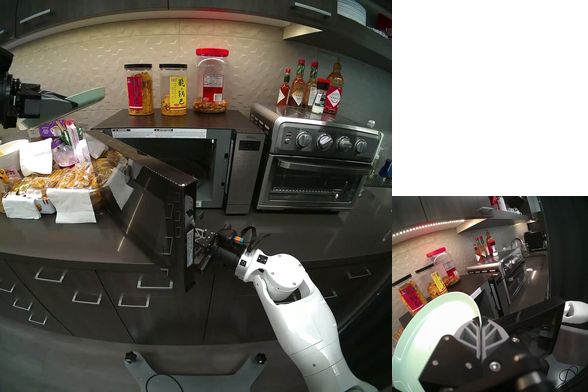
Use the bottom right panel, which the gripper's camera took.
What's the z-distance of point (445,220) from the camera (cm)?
31.0 centimetres
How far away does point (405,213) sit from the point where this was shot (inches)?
7.2 inches
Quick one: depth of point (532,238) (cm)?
181.1 centimetres
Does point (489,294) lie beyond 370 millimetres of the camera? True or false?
true
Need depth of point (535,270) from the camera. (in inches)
47.4 inches
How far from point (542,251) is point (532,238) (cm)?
32.8 centimetres
